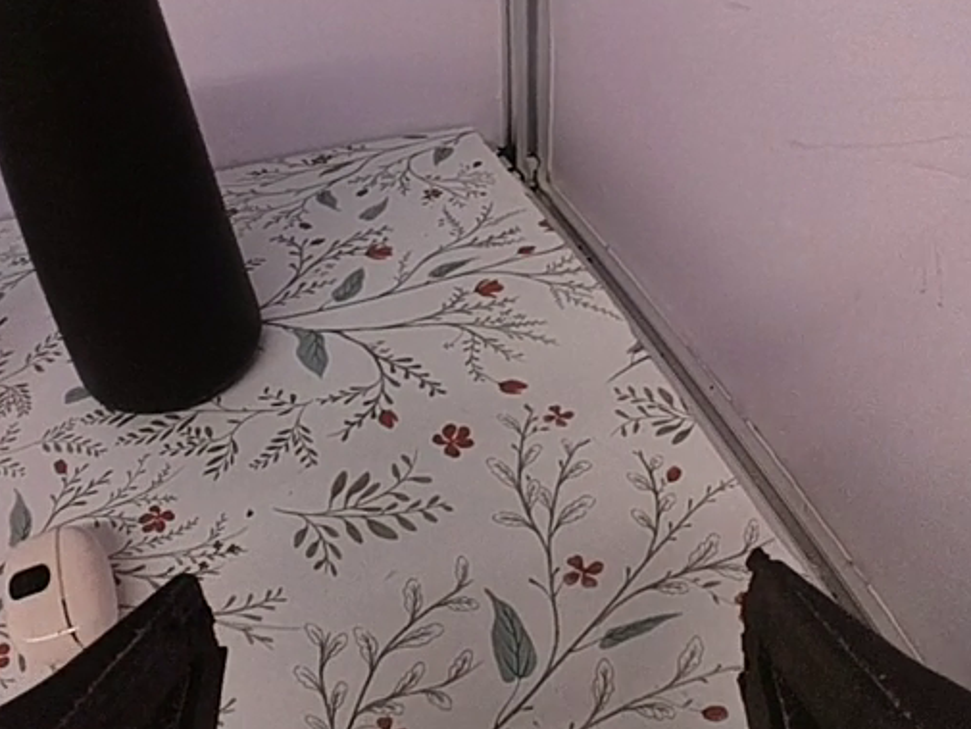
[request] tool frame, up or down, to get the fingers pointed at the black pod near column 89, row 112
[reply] up
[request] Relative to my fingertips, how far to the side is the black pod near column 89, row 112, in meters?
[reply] 0.137m left
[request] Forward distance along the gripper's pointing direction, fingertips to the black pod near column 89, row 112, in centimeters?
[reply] roughly 14.7cm
